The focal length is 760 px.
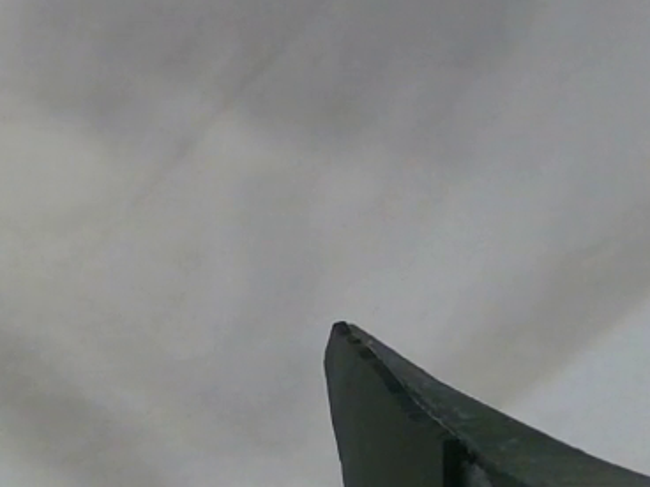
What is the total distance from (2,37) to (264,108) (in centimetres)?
7.0

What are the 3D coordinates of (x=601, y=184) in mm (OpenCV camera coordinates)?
(79, -17, 242)

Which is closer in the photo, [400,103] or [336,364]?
[336,364]

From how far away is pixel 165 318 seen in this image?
9.08 inches

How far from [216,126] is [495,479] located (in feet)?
0.47

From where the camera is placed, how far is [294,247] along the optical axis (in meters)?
0.23

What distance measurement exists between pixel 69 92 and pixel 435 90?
0.10m

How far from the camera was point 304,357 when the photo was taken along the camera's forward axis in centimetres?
25.0

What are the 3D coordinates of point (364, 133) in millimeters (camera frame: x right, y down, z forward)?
(10, -30, 216)

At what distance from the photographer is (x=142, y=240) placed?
0.22m

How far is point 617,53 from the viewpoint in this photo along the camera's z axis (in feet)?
0.73

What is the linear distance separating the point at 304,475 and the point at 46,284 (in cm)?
12.0

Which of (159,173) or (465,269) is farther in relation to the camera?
(465,269)

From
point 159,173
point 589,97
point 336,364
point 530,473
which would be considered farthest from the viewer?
point 589,97

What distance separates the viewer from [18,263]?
0.21m

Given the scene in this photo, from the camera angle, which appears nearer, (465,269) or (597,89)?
(597,89)

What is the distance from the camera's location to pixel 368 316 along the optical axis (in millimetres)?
248

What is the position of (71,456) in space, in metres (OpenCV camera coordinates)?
(-0.086, 0.073, 0.250)

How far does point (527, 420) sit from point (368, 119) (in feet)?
0.44

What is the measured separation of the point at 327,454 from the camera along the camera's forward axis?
0.901ft

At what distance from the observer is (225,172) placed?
0.21 m

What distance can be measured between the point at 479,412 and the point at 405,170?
12.5 cm

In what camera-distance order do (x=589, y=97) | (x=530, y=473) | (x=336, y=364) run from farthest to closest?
(x=589, y=97) > (x=336, y=364) > (x=530, y=473)
